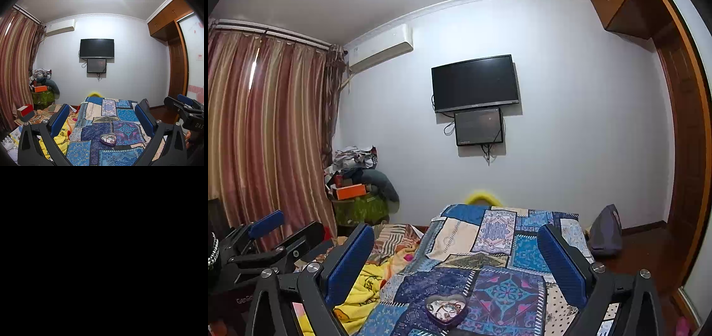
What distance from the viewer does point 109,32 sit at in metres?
1.557

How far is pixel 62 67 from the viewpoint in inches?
63.72

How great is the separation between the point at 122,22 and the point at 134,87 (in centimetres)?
166.9

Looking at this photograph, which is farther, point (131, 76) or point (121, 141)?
point (131, 76)

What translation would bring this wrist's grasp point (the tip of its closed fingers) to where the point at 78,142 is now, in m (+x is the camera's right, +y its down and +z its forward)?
(-0.149, 0.339, 0.235)

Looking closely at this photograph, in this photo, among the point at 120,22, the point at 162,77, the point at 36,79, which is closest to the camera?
the point at 36,79

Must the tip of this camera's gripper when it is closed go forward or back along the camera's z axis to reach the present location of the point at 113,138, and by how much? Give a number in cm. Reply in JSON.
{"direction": "forward", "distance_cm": 22.8}

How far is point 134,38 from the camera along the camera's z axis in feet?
5.180

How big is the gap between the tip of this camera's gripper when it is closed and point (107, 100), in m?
0.922

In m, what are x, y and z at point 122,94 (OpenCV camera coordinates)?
(0.467, 0.286, 1.727)

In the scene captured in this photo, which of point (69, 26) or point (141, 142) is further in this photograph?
point (69, 26)

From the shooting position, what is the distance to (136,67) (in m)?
1.657

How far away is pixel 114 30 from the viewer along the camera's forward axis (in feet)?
5.084

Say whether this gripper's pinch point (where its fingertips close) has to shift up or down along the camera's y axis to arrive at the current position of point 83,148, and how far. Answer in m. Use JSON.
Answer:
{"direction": "down", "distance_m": 0.332}

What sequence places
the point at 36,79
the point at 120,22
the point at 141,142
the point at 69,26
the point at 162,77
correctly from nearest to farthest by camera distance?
1. the point at 141,142
2. the point at 36,79
3. the point at 69,26
4. the point at 120,22
5. the point at 162,77

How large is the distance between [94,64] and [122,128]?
1.322 meters

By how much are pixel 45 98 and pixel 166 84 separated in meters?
3.064

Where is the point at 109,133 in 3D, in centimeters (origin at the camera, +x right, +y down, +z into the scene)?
(4.3, 31.0, 39.9)

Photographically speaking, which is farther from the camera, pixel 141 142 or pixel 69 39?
pixel 69 39

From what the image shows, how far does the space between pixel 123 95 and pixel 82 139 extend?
1482mm

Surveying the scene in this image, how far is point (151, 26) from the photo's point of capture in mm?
1368

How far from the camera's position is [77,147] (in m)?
0.334

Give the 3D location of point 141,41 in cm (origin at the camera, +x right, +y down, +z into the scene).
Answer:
(96.0, -100.2, 159.0)

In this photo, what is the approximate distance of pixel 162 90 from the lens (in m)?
1.745

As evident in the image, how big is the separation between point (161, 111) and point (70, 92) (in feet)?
8.098

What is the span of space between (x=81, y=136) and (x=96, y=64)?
1360 mm

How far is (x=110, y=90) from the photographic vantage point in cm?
171.1
